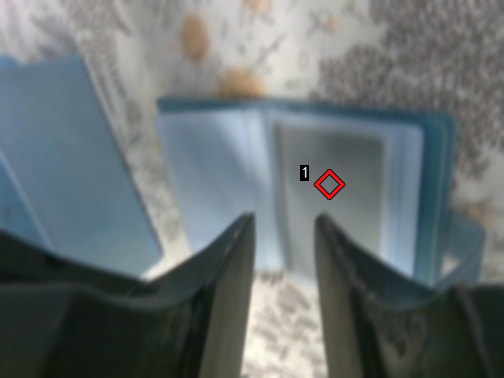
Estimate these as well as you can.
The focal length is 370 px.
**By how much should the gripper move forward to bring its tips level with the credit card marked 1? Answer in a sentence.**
Along the gripper's pointing direction, the credit card marked 1 lies ahead of the fingertips by 0.024 m.

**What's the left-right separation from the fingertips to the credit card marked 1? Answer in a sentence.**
I need to move sideways to line up with the credit card marked 1, and the move is 0.021 m to the right.

